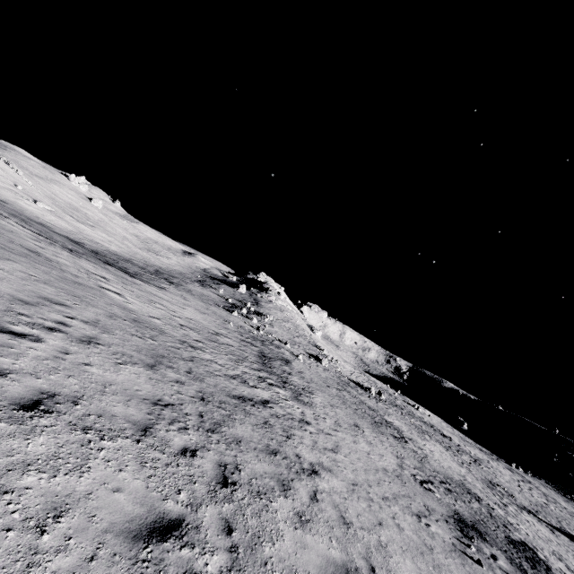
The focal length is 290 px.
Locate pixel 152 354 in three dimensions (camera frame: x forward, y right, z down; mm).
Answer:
(11477, -5362, 2708)

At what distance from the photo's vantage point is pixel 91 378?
7094mm

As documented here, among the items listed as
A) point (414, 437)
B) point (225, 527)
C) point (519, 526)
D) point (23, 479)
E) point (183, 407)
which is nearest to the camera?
point (23, 479)

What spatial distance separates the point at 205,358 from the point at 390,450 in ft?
50.2

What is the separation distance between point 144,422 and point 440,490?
65.5 ft

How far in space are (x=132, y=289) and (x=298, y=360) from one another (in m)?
28.1

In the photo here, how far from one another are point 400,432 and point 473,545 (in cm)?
2087

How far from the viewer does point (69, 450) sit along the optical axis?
4.62 m

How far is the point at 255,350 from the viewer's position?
30094mm

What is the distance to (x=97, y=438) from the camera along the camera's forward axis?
17.3 ft

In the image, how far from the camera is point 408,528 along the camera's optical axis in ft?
33.8

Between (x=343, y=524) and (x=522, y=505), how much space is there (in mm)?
39199

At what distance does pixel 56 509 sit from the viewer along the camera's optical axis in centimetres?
365

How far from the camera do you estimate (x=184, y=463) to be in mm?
6262

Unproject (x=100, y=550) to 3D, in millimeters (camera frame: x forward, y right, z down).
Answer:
(3557, -2306, 3262)

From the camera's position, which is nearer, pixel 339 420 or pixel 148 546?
pixel 148 546

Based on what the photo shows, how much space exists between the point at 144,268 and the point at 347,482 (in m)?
49.5

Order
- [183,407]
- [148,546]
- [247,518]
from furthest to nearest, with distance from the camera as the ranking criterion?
[183,407] > [247,518] > [148,546]

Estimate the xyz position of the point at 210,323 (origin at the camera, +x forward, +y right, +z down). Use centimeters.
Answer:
(3053, -816, 386)

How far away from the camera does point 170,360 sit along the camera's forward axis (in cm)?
1223

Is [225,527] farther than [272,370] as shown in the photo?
No

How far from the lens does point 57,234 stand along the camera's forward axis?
31375 mm
